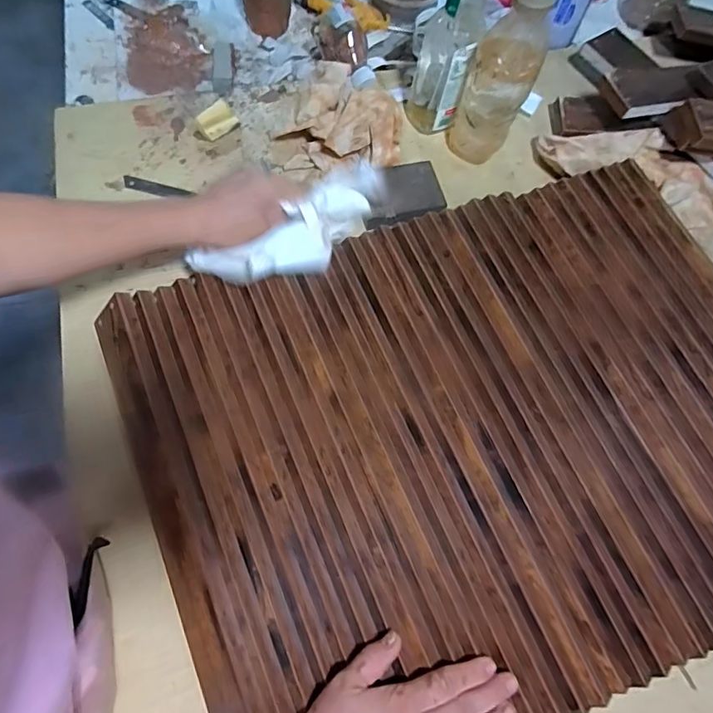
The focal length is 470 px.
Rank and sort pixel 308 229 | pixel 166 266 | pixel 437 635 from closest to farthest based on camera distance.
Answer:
pixel 437 635
pixel 308 229
pixel 166 266

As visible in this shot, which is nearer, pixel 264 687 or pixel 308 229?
pixel 264 687

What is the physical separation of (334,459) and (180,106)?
1.669ft

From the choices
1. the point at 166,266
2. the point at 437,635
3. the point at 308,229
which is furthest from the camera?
the point at 166,266

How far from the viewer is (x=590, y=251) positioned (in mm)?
539

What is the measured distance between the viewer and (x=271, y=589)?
1.297 feet

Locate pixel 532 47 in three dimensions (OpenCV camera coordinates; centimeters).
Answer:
(18.0, -31.9, 49.3)

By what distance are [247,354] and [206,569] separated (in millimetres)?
193

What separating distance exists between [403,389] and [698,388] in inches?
11.71

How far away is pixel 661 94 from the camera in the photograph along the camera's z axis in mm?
624

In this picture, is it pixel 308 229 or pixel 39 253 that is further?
pixel 308 229

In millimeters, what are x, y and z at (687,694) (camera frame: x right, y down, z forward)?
(301, 309, 465)

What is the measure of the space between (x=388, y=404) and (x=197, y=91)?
0.506 metres

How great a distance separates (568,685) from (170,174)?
665mm

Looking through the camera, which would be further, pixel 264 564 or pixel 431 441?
pixel 431 441

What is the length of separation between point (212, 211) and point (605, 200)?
1.465ft

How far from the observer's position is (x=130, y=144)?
583 millimetres

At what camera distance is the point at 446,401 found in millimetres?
462

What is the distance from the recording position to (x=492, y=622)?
408mm

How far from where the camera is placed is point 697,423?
48.8cm

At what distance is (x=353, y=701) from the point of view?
0.347m

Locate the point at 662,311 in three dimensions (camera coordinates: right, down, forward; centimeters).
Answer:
(31.9, -4.8, 52.0)

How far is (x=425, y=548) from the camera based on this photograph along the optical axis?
42.2 centimetres
